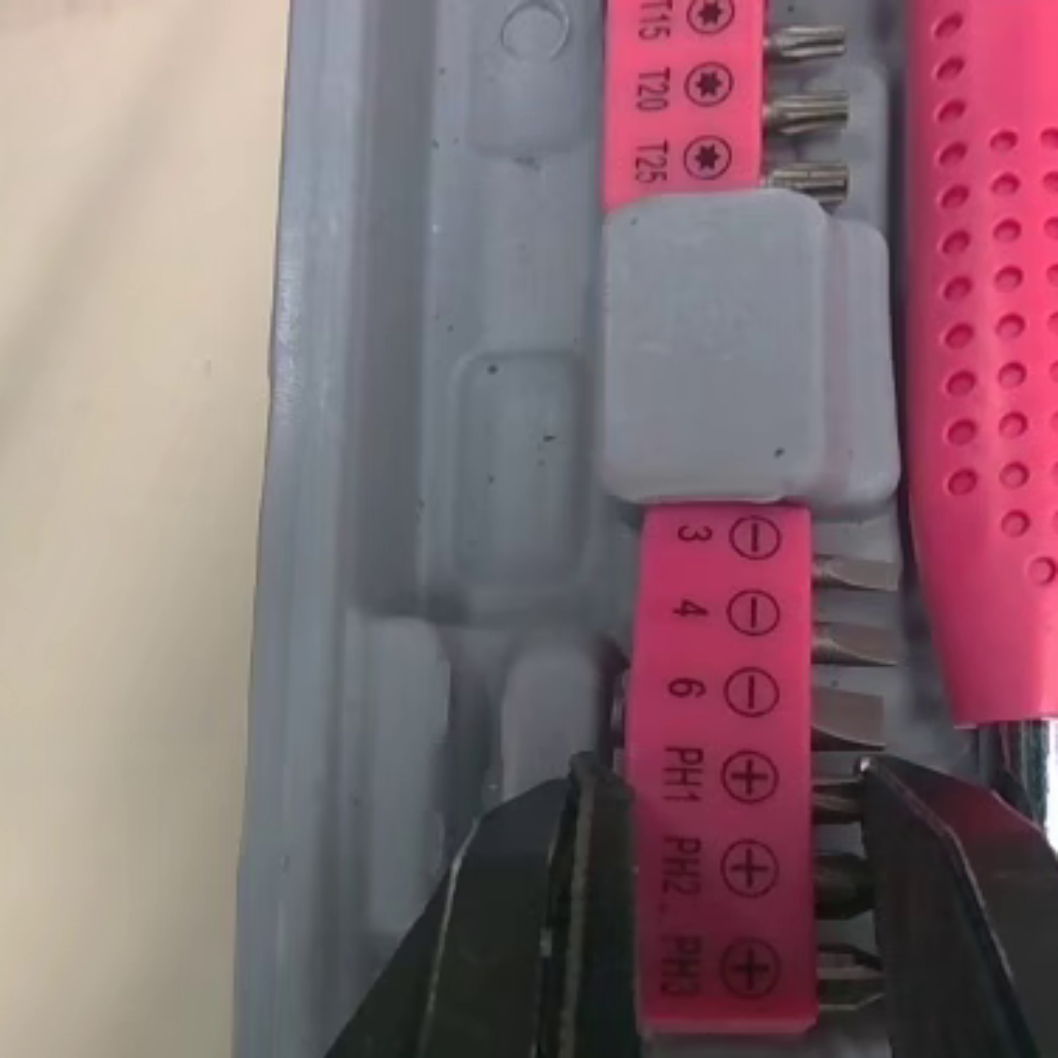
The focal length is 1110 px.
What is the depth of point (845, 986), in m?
0.098
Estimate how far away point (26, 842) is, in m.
0.122
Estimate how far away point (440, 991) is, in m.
0.065
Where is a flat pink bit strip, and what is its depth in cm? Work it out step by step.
Location: (718, 676)
Opposite edges: (718, 504), (723, 1033)
Size in pixels = sqrt((723 - 718)^2 + (1033 - 504)^2) = 529 px
Real size: about 4.6 cm
Distance = focal length * real size / size in pixels = 1110 * 4.6 / 529 = 9.7 cm
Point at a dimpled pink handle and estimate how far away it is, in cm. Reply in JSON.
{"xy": [1017, 364], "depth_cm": 9.6}
